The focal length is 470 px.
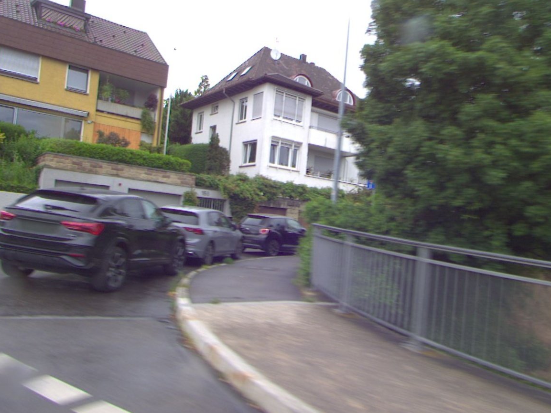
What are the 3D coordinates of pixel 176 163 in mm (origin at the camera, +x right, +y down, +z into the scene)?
(-5001, -2088, 24072)

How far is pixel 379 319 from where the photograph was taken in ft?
34.2

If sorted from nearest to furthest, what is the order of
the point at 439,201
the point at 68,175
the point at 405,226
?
1. the point at 439,201
2. the point at 405,226
3. the point at 68,175

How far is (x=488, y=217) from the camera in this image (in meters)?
9.08

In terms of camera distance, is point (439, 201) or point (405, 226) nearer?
point (439, 201)

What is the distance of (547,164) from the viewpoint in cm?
760

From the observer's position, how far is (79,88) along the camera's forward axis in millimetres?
27264

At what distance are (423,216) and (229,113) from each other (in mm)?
29656

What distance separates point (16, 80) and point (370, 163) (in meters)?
22.6

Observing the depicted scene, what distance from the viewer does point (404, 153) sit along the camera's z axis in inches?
350

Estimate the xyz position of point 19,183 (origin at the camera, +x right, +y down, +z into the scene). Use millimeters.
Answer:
(-11115, -970, 20895)

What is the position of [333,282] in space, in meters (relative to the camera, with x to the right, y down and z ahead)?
(0.93, 1.18, 7.49)

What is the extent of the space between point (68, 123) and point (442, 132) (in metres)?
26.9

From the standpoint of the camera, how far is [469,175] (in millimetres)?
8508

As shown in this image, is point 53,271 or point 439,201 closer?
point 53,271

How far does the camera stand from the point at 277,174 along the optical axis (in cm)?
3421

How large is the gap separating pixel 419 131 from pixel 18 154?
1946cm

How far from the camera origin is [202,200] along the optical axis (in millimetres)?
27021

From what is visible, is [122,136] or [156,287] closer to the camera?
[156,287]

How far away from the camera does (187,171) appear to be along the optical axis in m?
24.6

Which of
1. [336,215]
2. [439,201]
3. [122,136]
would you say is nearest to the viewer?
[439,201]

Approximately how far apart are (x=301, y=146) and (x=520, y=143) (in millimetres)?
27760

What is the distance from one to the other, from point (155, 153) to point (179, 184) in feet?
6.84
